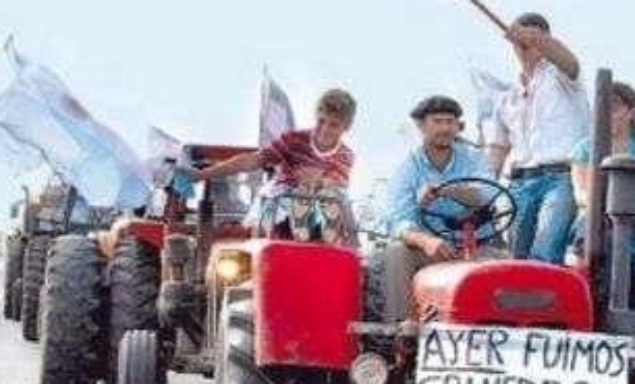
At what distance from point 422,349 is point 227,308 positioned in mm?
1408

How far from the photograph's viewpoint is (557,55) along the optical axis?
12.0 metres

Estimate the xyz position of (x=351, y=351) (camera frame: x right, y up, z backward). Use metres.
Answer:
(0.11, -0.54, -11.35)

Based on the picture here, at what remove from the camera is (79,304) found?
2312cm

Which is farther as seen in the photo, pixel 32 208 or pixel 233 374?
pixel 32 208

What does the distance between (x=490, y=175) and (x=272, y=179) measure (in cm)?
404

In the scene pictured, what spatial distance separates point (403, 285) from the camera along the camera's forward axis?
11629 millimetres

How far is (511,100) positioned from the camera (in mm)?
12367

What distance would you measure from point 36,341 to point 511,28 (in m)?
29.5

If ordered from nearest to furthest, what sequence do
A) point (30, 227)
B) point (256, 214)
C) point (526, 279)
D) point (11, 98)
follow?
point (526, 279) < point (256, 214) < point (11, 98) < point (30, 227)

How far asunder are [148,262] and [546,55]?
1164cm

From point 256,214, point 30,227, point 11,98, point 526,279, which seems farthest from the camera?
point 30,227

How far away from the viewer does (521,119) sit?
40.1 ft

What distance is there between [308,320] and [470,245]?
2.06 feet

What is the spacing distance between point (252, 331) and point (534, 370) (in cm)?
130

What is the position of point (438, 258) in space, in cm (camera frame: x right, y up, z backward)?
(41, -23, -1148)

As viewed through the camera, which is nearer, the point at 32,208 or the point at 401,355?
the point at 401,355

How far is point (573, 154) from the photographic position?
11.8 metres

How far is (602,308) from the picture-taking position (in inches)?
439

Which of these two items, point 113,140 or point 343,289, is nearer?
point 343,289

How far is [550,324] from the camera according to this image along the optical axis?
429 inches

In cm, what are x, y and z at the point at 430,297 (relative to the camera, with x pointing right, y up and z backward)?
(38, -35, -1122)

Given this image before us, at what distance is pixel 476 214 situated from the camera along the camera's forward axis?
11696 mm
